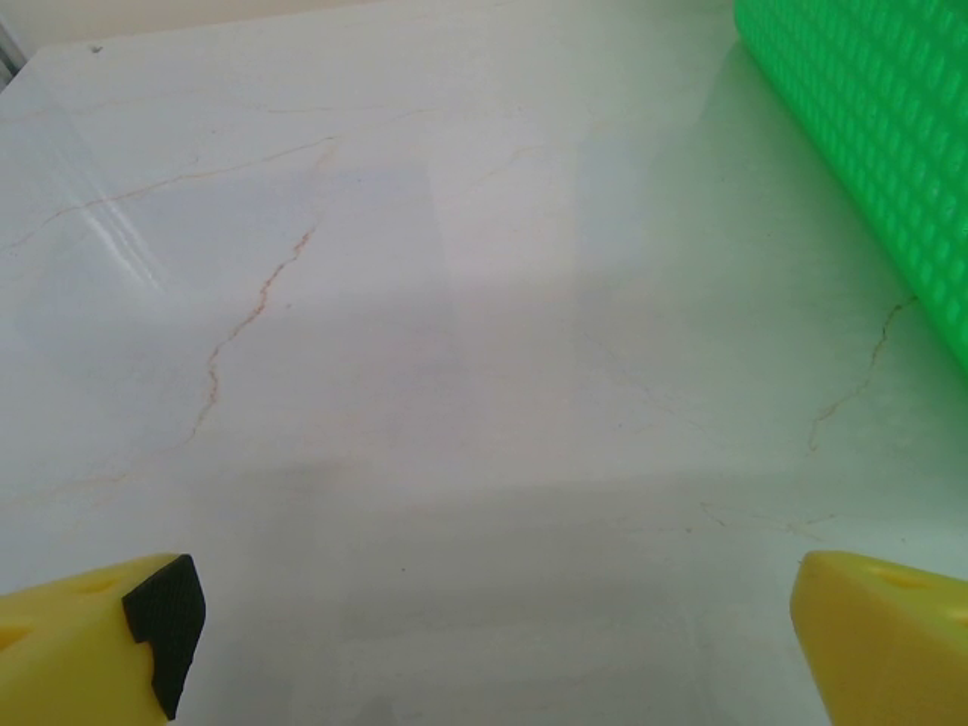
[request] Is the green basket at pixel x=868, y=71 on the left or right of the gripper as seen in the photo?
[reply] right
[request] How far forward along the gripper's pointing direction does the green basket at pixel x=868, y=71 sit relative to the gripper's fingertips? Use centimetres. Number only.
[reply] 13.0
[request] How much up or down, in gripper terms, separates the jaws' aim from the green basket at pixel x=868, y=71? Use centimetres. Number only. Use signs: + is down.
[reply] -7.4
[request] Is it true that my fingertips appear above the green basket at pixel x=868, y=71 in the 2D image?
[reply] no
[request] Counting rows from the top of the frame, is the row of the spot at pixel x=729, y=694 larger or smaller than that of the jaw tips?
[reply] larger
